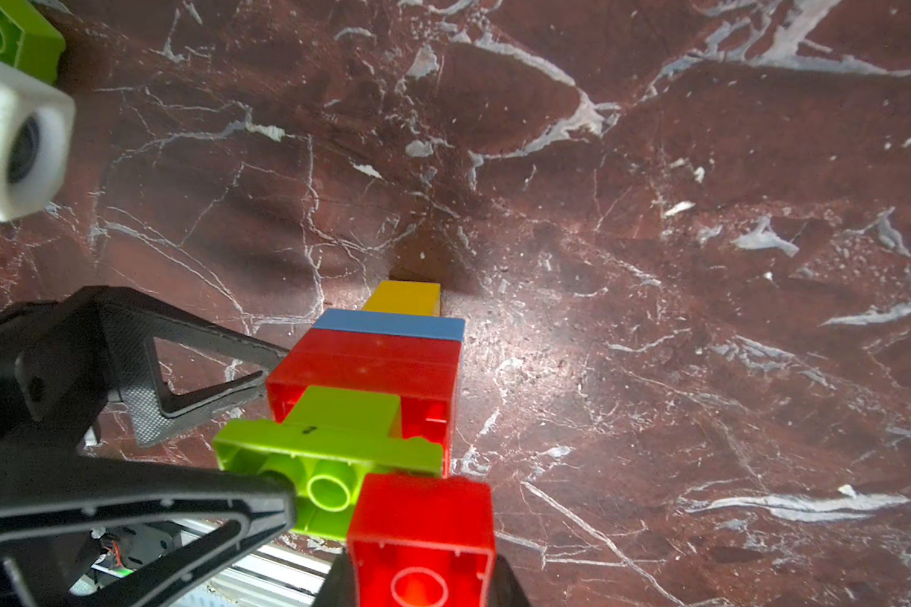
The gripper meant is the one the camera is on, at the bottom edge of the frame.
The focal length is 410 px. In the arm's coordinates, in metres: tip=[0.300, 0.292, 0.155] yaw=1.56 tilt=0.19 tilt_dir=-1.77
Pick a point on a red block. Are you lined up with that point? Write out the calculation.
Red block: at (373, 375)
Spot straight below the gripper: (421, 574)
Offset right in the image ≈ -0.027 m
Offset up in the image ≈ 0.018 m
Image right, in the arm's axes = (cos(yaw), sin(yaw)) = (cos(1.56), sin(1.56)) = (0.011, 1.000)
Image up, in the arm's axes = (-sin(yaw), cos(yaw)) = (-1.000, 0.011)
Move = offset right * image right + offset up * image up = -0.027 * (0.011, 1.000) + 0.018 * (-1.000, 0.011) = (-0.018, -0.027) m
Target = tip + move = (0.300, 0.292) + (-0.018, -0.027) = (0.282, 0.265) m
Distance to move = sqrt((-0.018)^2 + (-0.027)^2) = 0.032 m
Lined up (within 0.02 m)? 0.032 >= 0.02, so no
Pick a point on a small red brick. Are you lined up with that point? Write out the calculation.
Small red brick: at (420, 564)
Spot straight below the gripper: (421, 574)
Offset right in the image ≈ 0.000 m
Offset up in the image ≈ 0.004 m
Image right, in the arm's axes = (cos(yaw), sin(yaw)) = (cos(1.56), sin(1.56)) = (0.011, 1.000)
Image up, in the arm's axes = (-sin(yaw), cos(yaw)) = (-1.000, 0.011)
Move = offset right * image right + offset up * image up = 0.000 * (0.011, 1.000) + 0.004 * (-1.000, 0.011) = (-0.004, 0.000) m
Target = tip + move = (0.300, 0.292) + (-0.004, 0.000) = (0.296, 0.292) m
Distance to move = sqrt((-0.004)^2 + 0.000^2) = 0.004 m
Lined up (within 0.02 m)? 0.004 < 0.02, so yes
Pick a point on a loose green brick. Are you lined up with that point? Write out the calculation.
Loose green brick: at (3, 33)
Spot straight below the gripper: (421, 574)
Offset right in the image ≈ -0.221 m
Offset up in the image ≈ 0.127 m
Image right, in the arm's axes = (cos(yaw), sin(yaw)) = (cos(1.56), sin(1.56)) = (0.011, 1.000)
Image up, in the arm's axes = (-sin(yaw), cos(yaw)) = (-1.000, 0.011)
Move = offset right * image right + offset up * image up = -0.221 * (0.011, 1.000) + 0.127 * (-1.000, 0.011) = (-0.129, -0.220) m
Target = tip + move = (0.300, 0.292) + (-0.129, -0.220) = (0.171, 0.072) m
Distance to move = sqrt((-0.129)^2 + (-0.220)^2) = 0.255 m
Lined up (within 0.02 m)? 0.255 >= 0.02, so no
